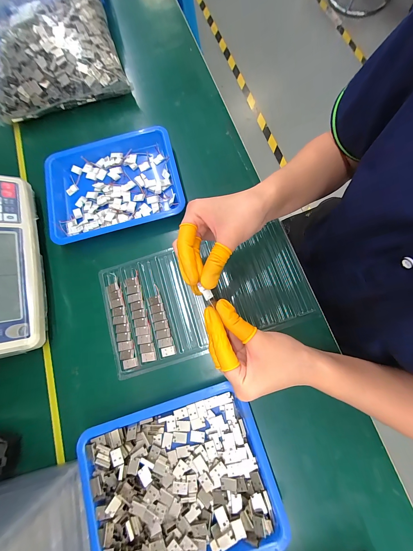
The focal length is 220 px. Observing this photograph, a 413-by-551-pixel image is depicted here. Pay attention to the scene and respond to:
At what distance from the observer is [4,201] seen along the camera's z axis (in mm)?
336

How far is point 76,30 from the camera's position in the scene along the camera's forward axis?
373 mm

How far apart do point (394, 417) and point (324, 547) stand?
17.6 cm

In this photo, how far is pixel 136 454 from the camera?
0.865 ft

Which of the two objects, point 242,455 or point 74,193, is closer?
point 242,455

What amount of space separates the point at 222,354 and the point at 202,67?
20.96 inches

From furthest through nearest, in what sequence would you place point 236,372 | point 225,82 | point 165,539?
point 225,82
point 165,539
point 236,372

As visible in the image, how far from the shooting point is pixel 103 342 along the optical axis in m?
0.325

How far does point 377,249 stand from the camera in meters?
0.216

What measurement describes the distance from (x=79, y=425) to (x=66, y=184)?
0.380 metres

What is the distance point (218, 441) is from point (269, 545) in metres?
0.105

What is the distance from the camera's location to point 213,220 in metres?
0.224

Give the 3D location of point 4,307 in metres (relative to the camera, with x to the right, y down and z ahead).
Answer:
(-0.269, 0.043, 0.296)

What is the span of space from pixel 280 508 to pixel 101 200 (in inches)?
18.89

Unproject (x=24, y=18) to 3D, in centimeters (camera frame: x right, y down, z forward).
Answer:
(-30.0, -42.3, 36.6)

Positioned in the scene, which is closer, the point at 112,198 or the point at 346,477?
the point at 346,477

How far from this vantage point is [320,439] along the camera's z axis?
0.934 ft

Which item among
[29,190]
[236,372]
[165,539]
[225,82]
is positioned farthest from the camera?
[225,82]

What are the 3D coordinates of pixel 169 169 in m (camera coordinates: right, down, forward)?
(-0.061, -0.175, 0.367)

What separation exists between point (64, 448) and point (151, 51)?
70.6 centimetres

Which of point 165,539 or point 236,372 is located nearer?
point 236,372

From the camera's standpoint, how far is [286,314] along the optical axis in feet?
1.010

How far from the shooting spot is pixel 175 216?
13.42 inches
